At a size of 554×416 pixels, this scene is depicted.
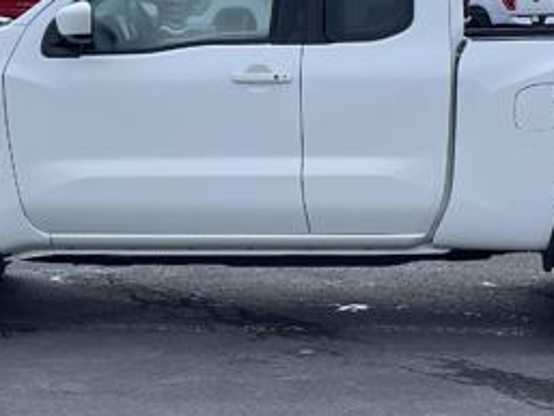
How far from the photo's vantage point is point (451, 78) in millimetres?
7369

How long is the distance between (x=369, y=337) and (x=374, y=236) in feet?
2.45

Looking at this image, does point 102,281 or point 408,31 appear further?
point 102,281

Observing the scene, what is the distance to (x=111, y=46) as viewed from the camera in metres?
7.56

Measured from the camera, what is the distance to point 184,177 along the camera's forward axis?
7.46m

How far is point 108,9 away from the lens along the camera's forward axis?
7606mm

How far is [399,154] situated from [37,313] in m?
2.34

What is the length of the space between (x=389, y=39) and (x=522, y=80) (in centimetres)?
64

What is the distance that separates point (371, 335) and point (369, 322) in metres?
0.30

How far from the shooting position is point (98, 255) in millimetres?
7721

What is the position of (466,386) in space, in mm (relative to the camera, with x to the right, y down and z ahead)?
(824, 776, 7061)

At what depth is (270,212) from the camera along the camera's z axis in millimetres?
7445

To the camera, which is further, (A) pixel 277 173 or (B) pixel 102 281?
(B) pixel 102 281

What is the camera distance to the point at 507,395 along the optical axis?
6912 millimetres

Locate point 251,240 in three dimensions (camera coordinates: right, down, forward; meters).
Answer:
(-0.12, 0.15, 7.51)

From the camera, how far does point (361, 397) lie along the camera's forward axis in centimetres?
689

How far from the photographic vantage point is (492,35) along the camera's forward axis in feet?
25.3

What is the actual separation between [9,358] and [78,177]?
2.99 ft

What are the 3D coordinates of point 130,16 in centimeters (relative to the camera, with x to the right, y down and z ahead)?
(-68, -90, 759)

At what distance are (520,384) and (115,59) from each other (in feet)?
7.75
